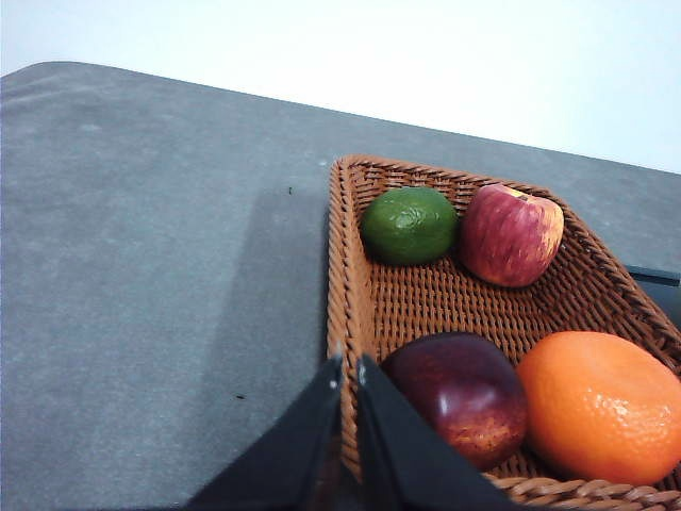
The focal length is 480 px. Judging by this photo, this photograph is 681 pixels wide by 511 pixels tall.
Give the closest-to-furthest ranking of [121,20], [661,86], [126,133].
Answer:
[126,133] → [121,20] → [661,86]

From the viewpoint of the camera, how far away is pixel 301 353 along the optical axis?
0.949 ft

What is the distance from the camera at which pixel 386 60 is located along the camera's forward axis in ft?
2.185

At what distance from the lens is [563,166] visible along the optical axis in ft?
2.304

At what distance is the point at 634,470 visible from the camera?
20.2 centimetres

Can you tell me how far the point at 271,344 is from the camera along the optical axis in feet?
0.954

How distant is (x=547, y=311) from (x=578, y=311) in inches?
0.97

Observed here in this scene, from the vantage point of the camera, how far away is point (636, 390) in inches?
8.34

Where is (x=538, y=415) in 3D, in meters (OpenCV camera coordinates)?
(0.084, 0.073, 0.220)

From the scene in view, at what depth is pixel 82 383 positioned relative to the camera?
243mm

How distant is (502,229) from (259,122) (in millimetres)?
383

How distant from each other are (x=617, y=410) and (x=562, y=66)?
0.600 meters

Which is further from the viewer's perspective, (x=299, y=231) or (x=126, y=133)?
(x=126, y=133)

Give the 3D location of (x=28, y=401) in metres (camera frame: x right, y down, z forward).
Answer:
(-0.153, 0.069, 0.228)

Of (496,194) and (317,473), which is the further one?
(496,194)

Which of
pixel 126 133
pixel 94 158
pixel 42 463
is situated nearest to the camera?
pixel 42 463

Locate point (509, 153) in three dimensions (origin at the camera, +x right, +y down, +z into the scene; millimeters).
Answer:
(224, -146, 700)

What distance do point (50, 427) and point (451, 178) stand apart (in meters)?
0.322

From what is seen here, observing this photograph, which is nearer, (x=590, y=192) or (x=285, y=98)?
(x=590, y=192)

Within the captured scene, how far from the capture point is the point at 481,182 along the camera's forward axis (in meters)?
0.410

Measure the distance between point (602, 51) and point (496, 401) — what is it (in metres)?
0.643

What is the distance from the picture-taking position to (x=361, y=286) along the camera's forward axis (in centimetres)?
28.3

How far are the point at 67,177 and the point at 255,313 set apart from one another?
223mm
